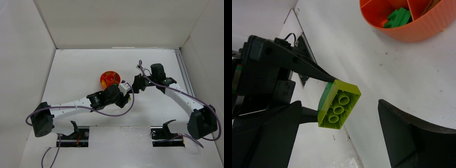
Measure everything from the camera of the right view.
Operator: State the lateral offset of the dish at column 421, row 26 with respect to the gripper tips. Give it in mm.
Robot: right 110 mm
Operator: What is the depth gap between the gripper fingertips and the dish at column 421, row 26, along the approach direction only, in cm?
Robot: 10.0 cm
